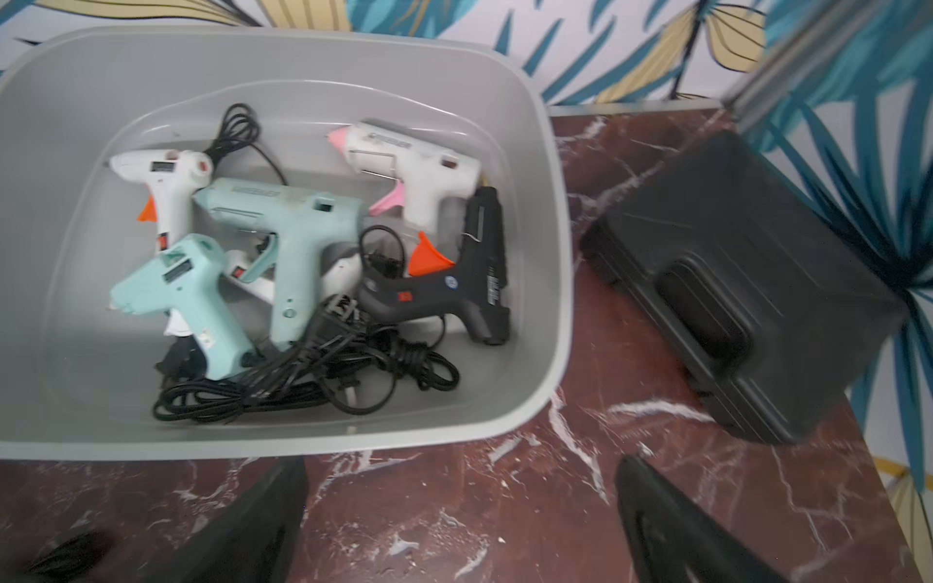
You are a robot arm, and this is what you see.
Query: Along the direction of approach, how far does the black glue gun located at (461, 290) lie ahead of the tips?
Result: 190 millimetres
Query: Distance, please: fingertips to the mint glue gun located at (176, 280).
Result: 281 millimetres
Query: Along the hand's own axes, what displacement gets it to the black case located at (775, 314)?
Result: 272 millimetres right; 58 millimetres down; 182 millimetres forward
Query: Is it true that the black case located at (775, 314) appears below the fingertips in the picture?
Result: nope
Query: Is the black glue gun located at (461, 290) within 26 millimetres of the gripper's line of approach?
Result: nope
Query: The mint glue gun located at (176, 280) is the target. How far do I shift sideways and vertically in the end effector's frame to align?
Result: 224 millimetres left; 23 millimetres down
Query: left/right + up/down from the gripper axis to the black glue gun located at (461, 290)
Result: 1 millimetre right, 41 millimetres down
